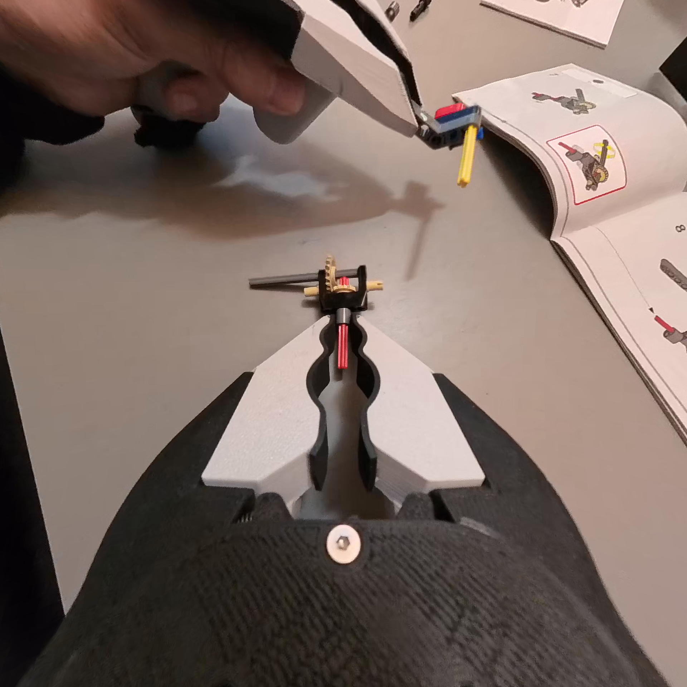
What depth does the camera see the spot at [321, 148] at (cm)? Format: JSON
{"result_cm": 18.8}

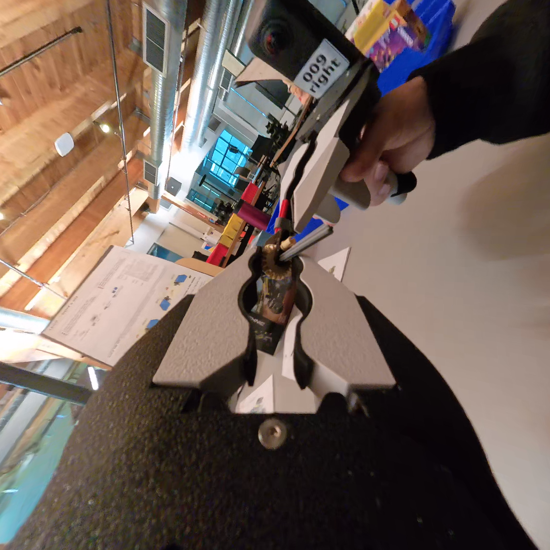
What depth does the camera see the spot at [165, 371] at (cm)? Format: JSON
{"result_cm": 6.6}

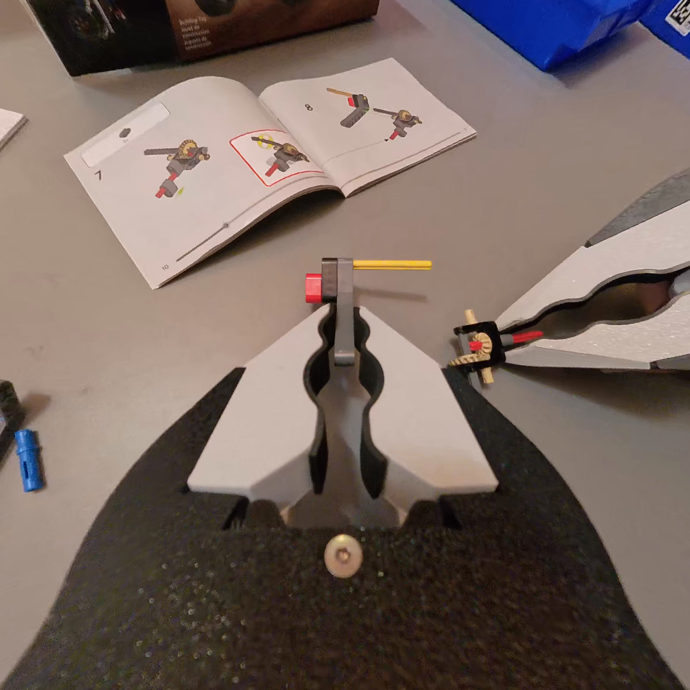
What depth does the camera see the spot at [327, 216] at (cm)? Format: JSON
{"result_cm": 19.6}

